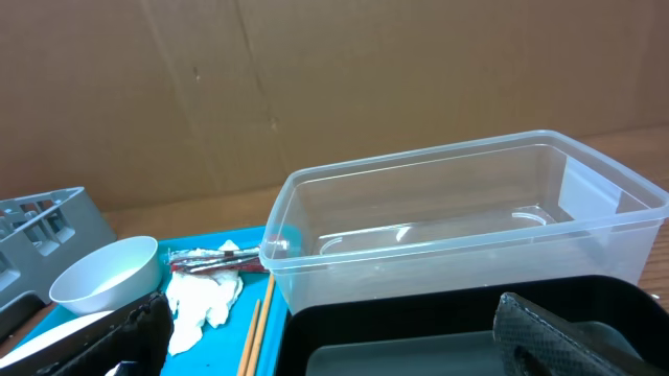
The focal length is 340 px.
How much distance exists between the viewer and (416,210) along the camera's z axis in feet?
1.435

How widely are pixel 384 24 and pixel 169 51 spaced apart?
13.74 inches

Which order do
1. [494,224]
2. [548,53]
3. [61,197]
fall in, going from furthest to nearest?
[61,197], [548,53], [494,224]

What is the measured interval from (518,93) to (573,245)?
37.5 cm

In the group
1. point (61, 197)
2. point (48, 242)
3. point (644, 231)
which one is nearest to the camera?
point (644, 231)

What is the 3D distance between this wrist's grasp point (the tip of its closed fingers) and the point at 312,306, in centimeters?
20.1

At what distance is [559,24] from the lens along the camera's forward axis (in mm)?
501

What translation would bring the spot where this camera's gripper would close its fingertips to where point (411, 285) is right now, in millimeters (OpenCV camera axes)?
(66, 47, 186)

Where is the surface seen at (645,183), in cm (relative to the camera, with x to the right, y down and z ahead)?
(24.4, -0.3, 26.1)

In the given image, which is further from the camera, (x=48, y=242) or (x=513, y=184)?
(x=48, y=242)

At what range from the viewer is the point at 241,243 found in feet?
1.569

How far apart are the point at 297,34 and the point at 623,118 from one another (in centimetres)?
55.5

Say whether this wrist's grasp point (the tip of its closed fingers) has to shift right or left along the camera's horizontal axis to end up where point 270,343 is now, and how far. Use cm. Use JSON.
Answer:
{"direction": "left", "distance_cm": 5.6}

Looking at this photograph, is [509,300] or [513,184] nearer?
[509,300]

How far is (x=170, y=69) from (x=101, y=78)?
12.9 cm

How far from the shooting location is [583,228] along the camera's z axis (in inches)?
9.62

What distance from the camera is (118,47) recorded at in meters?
0.556

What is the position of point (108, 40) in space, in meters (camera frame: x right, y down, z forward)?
(-0.366, -0.240, 0.550)

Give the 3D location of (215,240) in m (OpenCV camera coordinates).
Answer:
(-0.167, 0.078, 0.488)

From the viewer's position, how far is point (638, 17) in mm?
491

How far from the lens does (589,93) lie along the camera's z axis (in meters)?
0.544

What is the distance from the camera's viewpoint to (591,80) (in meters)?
0.535

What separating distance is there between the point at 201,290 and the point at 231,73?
1.187ft

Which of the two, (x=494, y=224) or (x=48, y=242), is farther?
(x=48, y=242)

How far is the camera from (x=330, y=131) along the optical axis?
601 mm

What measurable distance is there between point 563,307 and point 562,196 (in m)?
0.152

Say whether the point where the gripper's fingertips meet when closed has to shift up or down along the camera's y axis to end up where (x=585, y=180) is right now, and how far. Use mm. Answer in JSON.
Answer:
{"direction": "up", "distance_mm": 41}
